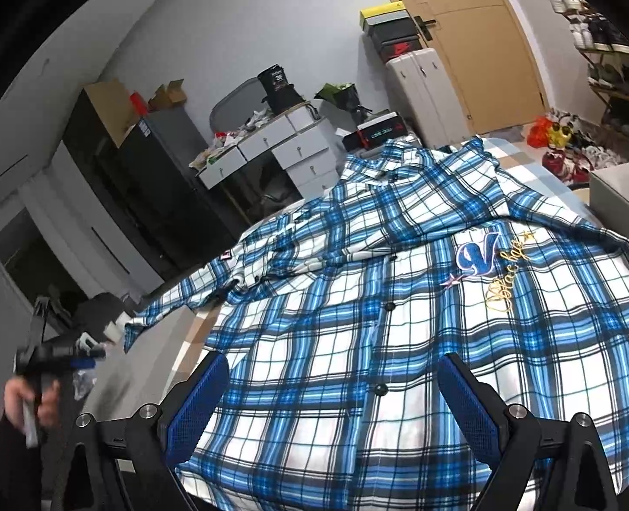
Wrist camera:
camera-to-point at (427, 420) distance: 161 millimeters
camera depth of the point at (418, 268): 305 millimeters
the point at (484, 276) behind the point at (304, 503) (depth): 86 millimeters
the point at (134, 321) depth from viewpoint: 568 millimeters
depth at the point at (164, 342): 440 millimeters
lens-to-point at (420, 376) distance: 197 millimeters
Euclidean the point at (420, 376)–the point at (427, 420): 42 millimeters
